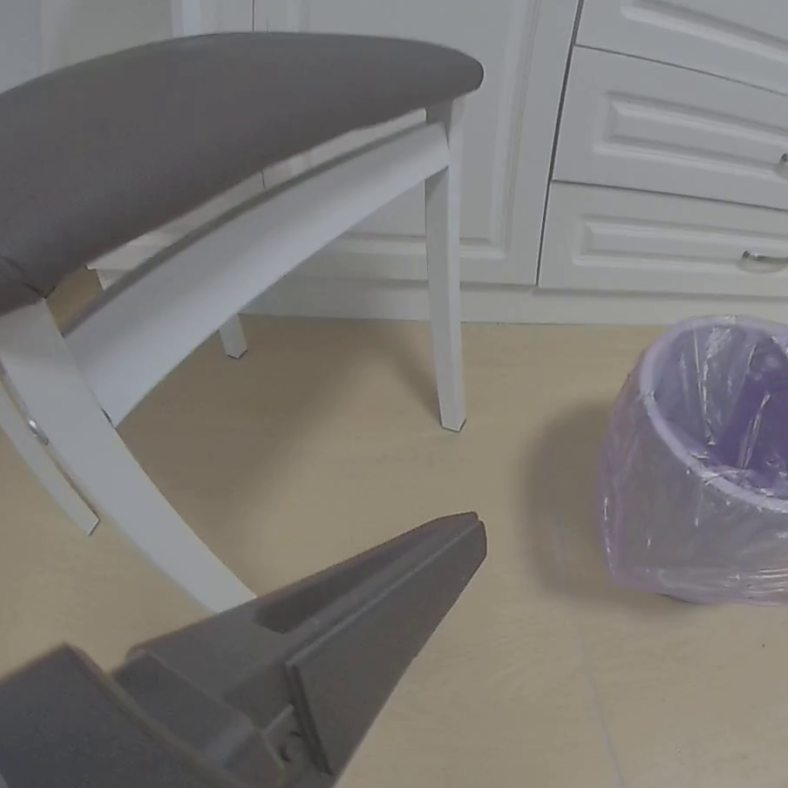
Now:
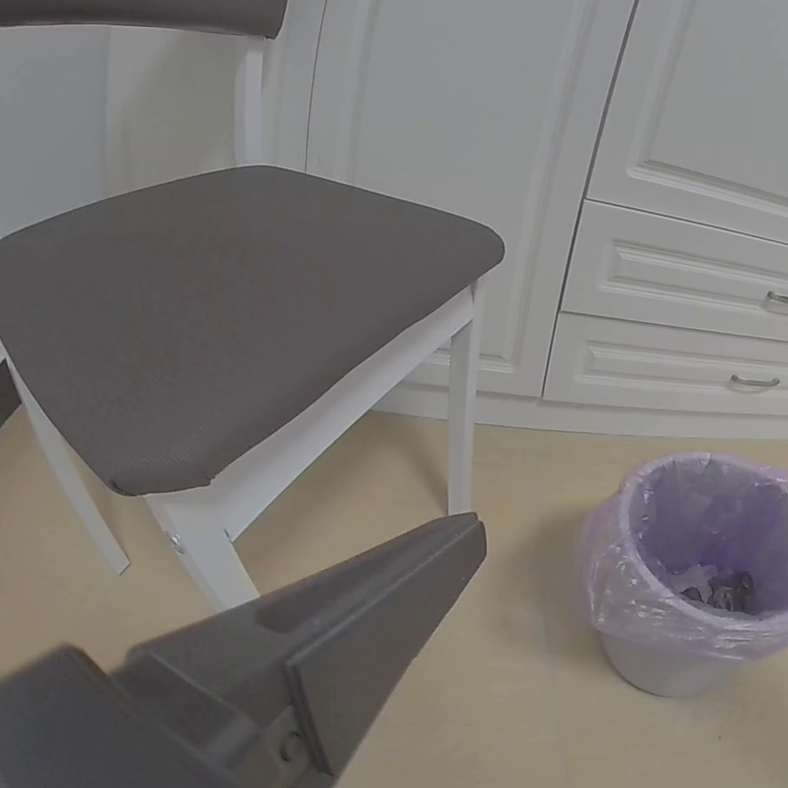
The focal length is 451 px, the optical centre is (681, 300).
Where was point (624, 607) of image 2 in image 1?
[657, 497]
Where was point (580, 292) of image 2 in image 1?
[573, 156]
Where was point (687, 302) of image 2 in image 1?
[694, 167]
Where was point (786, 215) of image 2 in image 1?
out of view
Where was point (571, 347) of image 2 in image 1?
[566, 223]
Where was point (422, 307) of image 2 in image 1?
[376, 106]
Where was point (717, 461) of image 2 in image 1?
[747, 326]
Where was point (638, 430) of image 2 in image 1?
[644, 318]
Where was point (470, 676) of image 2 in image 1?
[478, 600]
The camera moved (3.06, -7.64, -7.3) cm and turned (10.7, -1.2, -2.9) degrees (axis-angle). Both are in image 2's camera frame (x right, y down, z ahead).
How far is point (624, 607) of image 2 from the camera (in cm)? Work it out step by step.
Same point in image 1: (657, 497)
Lens distortion: too large to triangulate
Estimated depth ≈ 34.7 cm
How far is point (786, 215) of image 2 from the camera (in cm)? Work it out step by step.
Same point in image 1: out of view, so can't triangulate
Estimated depth ≈ 73.6 cm
